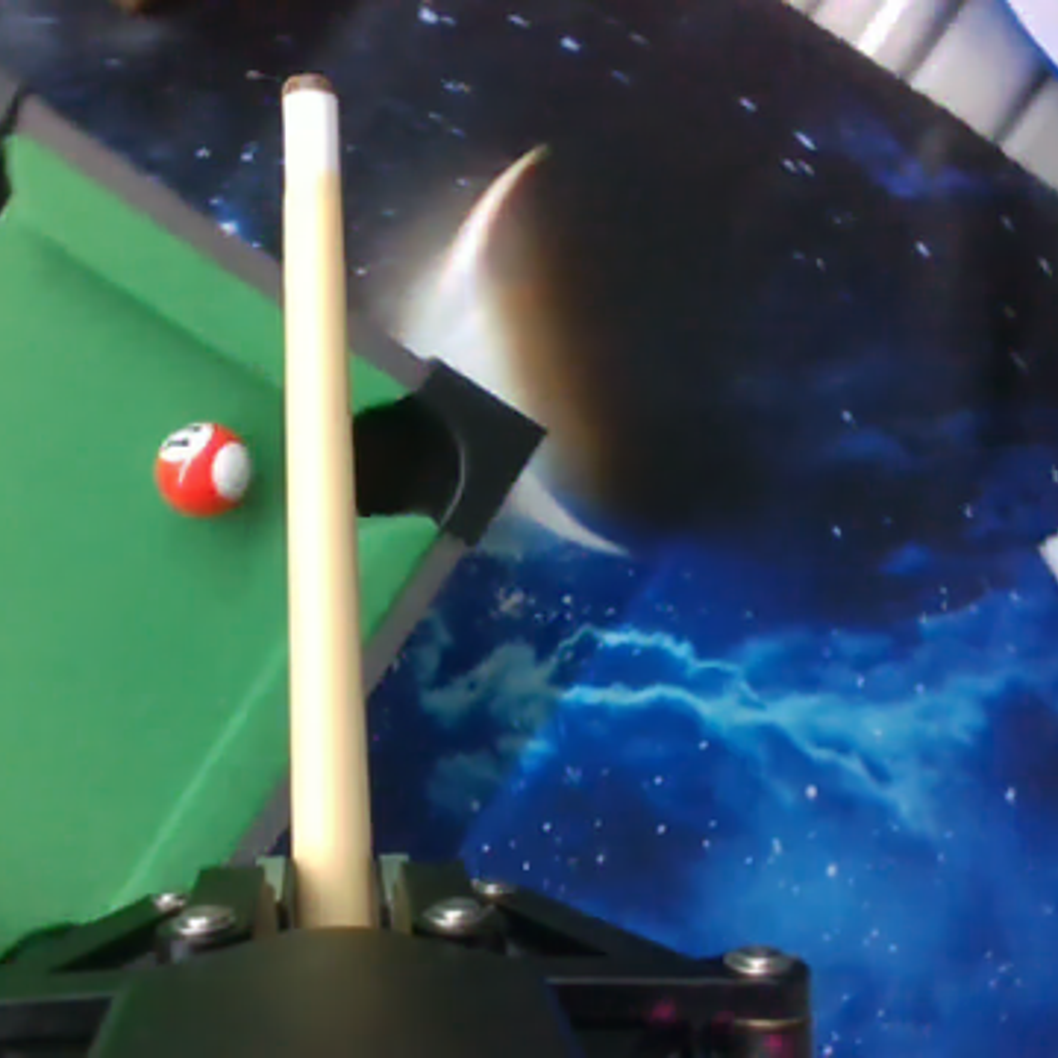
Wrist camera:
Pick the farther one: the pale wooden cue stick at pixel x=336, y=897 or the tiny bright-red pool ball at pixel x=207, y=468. tiny bright-red pool ball
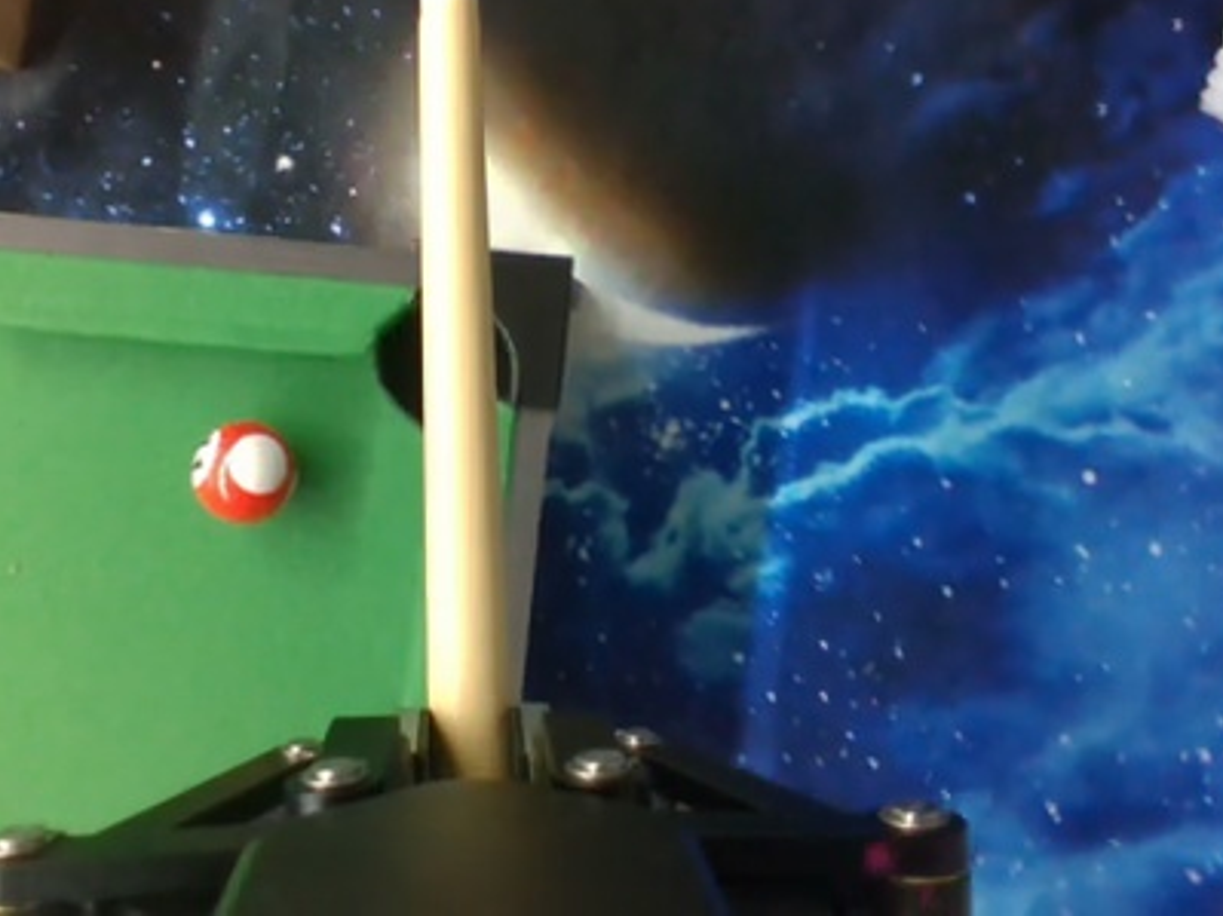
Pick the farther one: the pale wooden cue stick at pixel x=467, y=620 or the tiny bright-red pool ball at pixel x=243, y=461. tiny bright-red pool ball
